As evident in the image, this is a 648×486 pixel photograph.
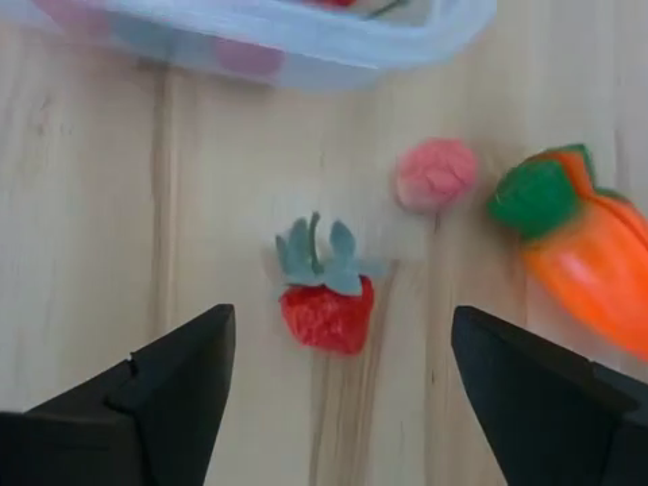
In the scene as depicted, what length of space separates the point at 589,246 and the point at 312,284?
98 millimetres

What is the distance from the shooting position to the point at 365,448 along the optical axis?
16.2cm

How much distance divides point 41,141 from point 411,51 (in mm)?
130

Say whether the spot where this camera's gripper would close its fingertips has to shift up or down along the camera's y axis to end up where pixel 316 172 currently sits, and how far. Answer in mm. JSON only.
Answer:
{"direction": "up", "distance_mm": 47}

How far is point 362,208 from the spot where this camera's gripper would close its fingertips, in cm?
7.1

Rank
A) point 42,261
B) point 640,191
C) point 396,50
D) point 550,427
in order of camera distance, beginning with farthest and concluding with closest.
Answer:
point 640,191
point 42,261
point 396,50
point 550,427

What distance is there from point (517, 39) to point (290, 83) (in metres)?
0.105

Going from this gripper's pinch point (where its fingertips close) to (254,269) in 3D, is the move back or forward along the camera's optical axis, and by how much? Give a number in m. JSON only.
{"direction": "forward", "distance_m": 0.050}

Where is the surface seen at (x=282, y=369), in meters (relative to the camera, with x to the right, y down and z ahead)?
(-0.015, 0.046, 0.159)

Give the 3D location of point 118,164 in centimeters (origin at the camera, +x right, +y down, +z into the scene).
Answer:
(-7.5, -2.9, 15.5)

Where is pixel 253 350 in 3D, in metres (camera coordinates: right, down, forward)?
(-0.026, 0.039, 0.158)

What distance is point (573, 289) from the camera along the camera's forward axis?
16.3cm

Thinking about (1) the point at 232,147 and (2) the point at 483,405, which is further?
(1) the point at 232,147

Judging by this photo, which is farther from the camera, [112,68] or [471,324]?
[112,68]

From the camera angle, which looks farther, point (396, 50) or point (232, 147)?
point (232, 147)

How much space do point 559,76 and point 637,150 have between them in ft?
0.161

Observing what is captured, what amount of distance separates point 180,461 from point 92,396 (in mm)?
20

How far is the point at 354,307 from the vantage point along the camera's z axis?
14.6 cm

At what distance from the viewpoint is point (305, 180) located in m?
0.168

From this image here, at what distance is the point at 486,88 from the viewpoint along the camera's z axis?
0.619ft

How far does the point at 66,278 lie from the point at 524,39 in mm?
210

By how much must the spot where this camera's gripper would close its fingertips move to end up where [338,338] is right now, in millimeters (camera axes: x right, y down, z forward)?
(-1, 11, 35)

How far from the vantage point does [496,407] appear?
0.088 meters

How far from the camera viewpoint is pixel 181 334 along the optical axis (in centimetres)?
8.5

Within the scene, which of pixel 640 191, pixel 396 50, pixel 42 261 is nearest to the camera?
pixel 396 50

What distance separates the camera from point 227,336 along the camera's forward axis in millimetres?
95

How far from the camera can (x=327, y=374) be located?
162 millimetres
